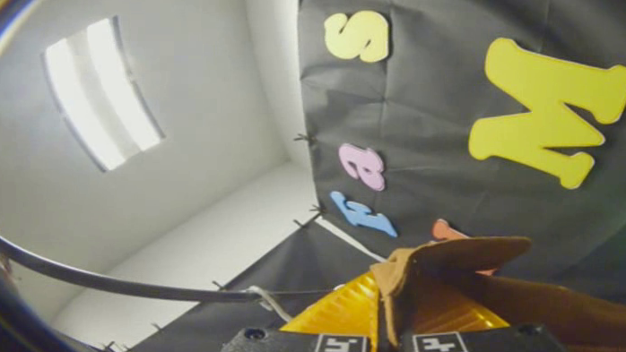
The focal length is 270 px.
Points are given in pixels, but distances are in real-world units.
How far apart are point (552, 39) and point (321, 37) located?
1.858 ft

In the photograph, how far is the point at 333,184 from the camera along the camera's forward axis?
3.608 ft

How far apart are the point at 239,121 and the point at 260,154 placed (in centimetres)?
34.6

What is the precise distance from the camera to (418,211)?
32.16 inches

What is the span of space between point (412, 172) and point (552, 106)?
44.8 centimetres

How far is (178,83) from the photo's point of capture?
115.2 cm

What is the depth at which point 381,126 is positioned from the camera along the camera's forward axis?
0.702 m

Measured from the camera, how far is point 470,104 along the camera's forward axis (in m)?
0.461

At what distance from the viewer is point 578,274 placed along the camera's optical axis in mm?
426

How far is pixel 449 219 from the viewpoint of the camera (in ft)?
2.397

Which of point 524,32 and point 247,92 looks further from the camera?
point 247,92

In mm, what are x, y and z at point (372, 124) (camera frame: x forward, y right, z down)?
(721, 158, -162)

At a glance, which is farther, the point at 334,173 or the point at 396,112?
the point at 334,173

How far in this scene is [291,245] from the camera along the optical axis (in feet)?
4.458

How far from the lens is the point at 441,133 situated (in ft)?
1.858

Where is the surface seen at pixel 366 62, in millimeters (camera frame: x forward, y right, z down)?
(597, 112, -315)

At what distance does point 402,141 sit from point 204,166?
4.278ft

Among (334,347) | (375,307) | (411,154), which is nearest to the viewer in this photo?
(334,347)

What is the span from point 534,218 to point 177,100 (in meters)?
1.568

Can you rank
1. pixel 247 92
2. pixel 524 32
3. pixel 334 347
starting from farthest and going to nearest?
pixel 247 92
pixel 524 32
pixel 334 347

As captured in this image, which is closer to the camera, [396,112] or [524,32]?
[524,32]

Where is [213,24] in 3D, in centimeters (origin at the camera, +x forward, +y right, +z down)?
(105.8, -59.1, -84.6)

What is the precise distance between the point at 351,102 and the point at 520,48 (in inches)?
19.08
